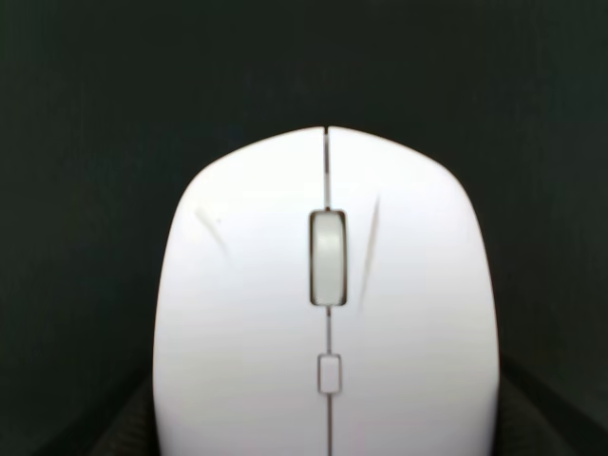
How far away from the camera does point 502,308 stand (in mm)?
125

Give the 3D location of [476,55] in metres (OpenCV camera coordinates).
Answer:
(0.033, -0.035, 0.114)

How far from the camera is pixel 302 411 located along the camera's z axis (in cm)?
9.6

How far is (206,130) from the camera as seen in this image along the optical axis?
110 mm

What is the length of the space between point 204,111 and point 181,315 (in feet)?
0.127

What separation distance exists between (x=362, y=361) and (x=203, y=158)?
48 mm

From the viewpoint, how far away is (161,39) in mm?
106

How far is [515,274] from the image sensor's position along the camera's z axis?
124 millimetres

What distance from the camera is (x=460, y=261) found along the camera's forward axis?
100 mm

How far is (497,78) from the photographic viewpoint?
0.116m

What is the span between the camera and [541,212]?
122 millimetres

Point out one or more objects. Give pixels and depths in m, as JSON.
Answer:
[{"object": "mouse", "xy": [328, 304], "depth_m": 0.097}]

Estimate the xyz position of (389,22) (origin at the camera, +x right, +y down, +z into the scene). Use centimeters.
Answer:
(1.5, -4.0, 11.1)

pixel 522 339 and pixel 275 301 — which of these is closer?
pixel 275 301

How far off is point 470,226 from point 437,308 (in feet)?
0.054

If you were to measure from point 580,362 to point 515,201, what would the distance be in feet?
0.133
